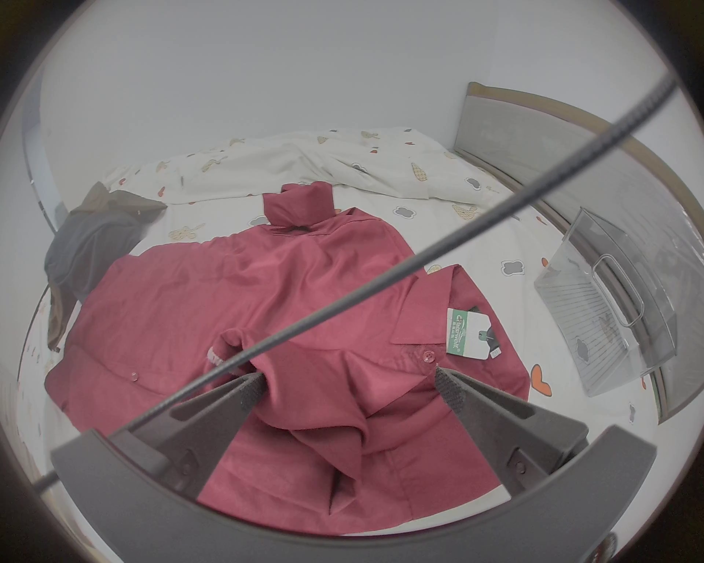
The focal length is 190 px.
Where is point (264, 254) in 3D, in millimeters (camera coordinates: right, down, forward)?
(-125, -40, 258)

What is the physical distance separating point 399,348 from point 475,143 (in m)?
1.070

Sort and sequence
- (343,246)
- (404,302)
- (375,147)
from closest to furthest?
(404,302) → (343,246) → (375,147)

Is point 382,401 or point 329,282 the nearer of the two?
point 382,401

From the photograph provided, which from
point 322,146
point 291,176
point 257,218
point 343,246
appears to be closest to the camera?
point 343,246

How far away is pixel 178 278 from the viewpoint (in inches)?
8.49

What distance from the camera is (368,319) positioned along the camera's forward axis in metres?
0.199

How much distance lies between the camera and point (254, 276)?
22.2 cm

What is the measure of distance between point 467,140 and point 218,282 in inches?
46.97

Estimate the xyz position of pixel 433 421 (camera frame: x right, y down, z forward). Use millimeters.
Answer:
(68, 116, 129)

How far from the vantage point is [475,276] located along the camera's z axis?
25.2 centimetres

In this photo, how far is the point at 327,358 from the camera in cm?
16.6

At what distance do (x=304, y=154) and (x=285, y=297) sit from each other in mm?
366

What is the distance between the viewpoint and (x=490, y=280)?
0.247m

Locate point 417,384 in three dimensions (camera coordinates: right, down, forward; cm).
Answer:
(5.8, 9.1, 15.2)

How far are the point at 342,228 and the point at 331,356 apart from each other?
17.7cm

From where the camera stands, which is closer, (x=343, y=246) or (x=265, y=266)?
(x=265, y=266)

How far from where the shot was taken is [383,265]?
24.2 centimetres

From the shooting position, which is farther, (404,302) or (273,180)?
(273,180)

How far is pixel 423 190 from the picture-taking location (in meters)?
0.376

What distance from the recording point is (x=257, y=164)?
0.402 metres

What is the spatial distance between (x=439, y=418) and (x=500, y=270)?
25.3 centimetres

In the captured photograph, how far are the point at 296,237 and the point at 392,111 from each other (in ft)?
2.978
